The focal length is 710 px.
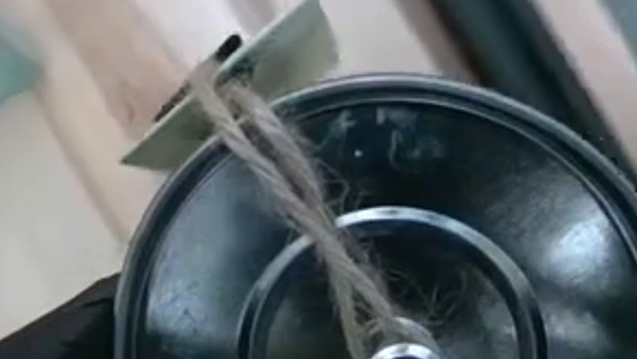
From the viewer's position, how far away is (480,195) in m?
0.088

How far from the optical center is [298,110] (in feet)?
0.289

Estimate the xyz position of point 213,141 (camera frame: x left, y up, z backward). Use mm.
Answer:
(13, 5, -87)

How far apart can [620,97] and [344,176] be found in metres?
0.151

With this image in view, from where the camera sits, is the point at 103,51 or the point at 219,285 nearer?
the point at 219,285

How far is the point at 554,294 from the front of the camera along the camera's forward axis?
87 millimetres

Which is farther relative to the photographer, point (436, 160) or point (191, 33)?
point (191, 33)

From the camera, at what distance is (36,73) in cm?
20.5

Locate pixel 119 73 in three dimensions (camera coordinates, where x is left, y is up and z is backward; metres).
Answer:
(0.057, 0.031, -0.206)

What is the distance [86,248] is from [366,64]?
0.097 m

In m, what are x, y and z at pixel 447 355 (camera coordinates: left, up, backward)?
(-0.016, -0.021, -0.086)

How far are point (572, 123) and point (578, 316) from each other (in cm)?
12.3

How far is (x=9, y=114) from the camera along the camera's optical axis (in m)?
0.204

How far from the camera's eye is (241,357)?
8.9 centimetres

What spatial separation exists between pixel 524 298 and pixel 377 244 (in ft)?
0.063

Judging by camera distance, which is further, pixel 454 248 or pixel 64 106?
pixel 64 106

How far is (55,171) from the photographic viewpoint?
0.205 meters

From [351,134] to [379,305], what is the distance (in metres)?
0.021

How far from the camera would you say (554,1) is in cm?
20.8

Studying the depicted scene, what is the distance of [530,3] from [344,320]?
140mm

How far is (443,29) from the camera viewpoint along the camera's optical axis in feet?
0.691
